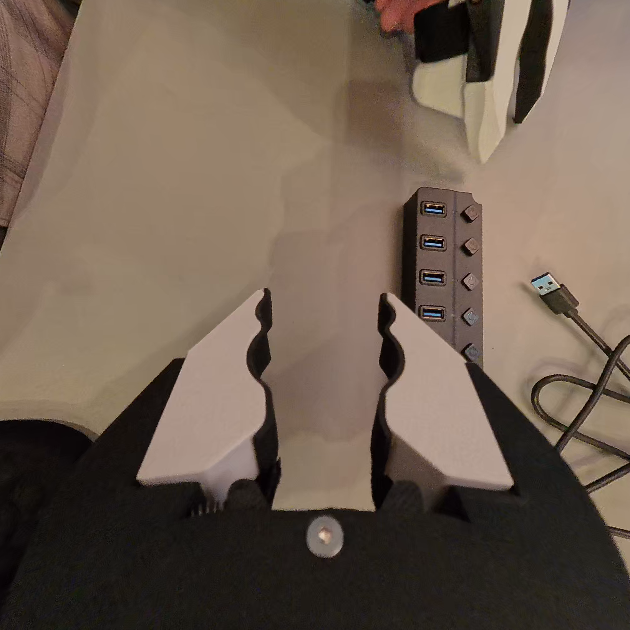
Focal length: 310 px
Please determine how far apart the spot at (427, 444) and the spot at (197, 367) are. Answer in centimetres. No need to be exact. approx. 6 cm
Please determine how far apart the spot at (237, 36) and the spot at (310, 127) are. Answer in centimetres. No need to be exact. approx. 8 cm
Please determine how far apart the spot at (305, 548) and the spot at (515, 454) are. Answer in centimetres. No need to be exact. approx. 5 cm
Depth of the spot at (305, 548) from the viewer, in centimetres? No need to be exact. approx. 5 cm
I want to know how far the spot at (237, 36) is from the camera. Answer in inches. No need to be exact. approx. 9 in
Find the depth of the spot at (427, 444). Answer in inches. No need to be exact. approx. 3 in
